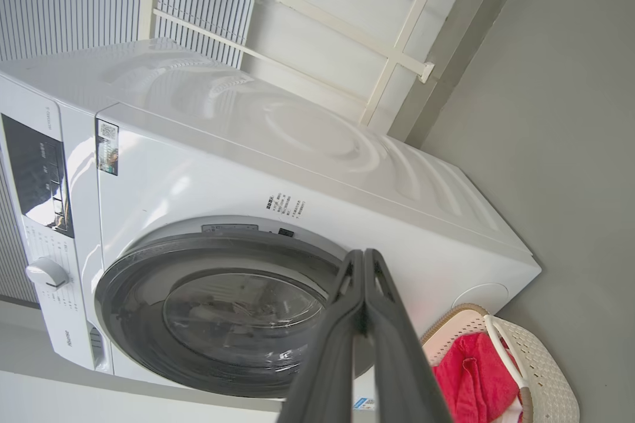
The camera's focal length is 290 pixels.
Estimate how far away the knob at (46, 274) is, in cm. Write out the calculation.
Real size ≈ 5.2 cm
Edges: (34, 261), (58, 286)
Apparent size = √((58 − 34)² + (286 − 261)²) = 35 px
Distance from the camera = focal length × real size / apparent size = 290 × 5.2 / 35 = 43.1 cm
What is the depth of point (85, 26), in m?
0.993
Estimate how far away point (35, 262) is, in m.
0.440
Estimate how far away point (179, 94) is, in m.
0.469
